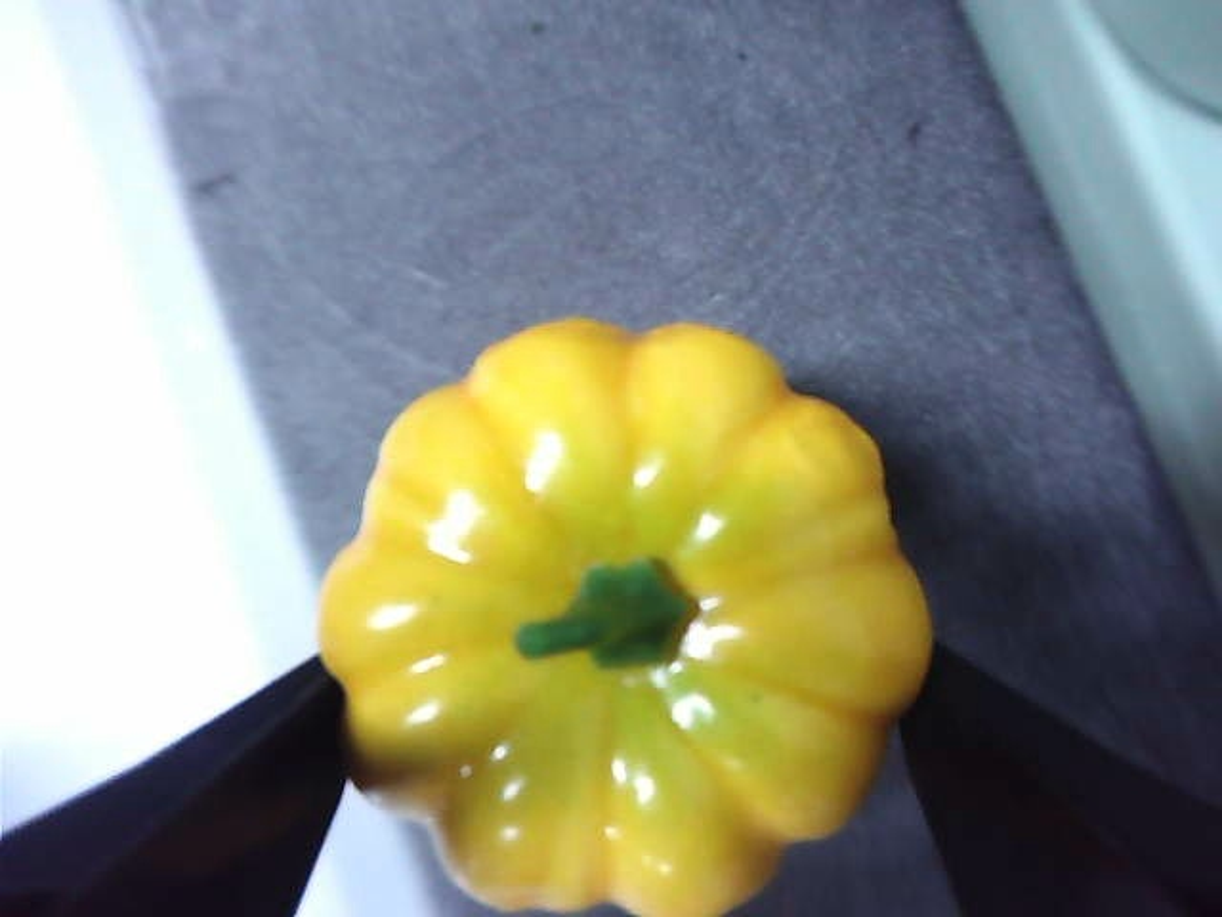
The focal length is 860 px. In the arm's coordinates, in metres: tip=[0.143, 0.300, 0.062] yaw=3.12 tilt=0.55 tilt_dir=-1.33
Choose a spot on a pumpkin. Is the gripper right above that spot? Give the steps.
Pumpkin: at (623, 610)
Where the gripper would land: (633, 662)
Error right in the picture ~ 0.004 m
Error up in the picture ~ 0.008 m
Picture right, in the arm's axes = (cos(yaw), sin(yaw)) = (cos(3.12), sin(3.12)) = (-1.000, 0.022)
Picture up, in the arm's axes = (-sin(yaw), cos(yaw)) = (-0.022, -1.000)
Move = error right * picture right + error up * picture up = 0.004 * (-1.000, 0.022) + 0.008 * (-0.022, -1.000) = (-0.004, -0.008) m
Goal = tip + move = (0.143, 0.300) + (-0.004, -0.008) = (0.139, 0.292) m
Distance to move = sqrt((-0.004)**2 + (-0.008)**2) = 0.009 m
Lined up (within 0.02 m)? 0.009 < 0.02, so yes
